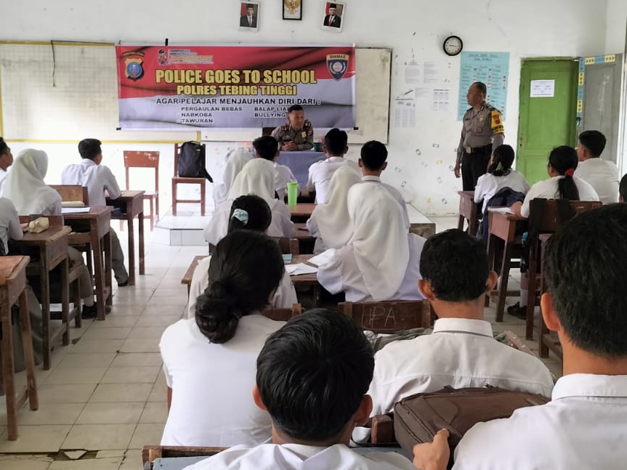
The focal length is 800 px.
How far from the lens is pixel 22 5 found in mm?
8690

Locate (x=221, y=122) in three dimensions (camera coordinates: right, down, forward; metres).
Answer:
(-1.04, -1.28, 9.06)

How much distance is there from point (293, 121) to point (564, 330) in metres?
6.71

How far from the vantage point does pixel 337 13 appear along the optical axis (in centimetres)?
887

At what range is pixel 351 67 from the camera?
352 inches

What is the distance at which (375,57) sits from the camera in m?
8.96

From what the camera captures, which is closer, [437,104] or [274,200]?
[274,200]

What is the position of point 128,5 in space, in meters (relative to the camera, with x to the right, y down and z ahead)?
(-2.02, -2.51, 8.73)

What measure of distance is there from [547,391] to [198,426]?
0.82 meters

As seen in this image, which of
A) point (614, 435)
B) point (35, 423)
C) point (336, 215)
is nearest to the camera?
point (614, 435)

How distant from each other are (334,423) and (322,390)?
2.2 inches

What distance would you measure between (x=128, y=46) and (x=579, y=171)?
5328 millimetres

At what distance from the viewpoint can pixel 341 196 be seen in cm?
418

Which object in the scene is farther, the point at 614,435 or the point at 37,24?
the point at 37,24

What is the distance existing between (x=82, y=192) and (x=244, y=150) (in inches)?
56.8

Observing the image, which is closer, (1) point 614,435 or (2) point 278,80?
(1) point 614,435

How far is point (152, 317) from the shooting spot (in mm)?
5153

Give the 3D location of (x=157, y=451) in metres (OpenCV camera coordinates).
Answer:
(-0.30, 0.42, 1.53)

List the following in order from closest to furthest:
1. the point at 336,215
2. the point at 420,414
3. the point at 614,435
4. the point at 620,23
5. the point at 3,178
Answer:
the point at 614,435 → the point at 420,414 → the point at 336,215 → the point at 3,178 → the point at 620,23

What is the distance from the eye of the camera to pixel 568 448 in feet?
3.29

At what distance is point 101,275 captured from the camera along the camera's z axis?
199 inches

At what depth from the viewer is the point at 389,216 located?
365 cm

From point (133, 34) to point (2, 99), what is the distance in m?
1.62
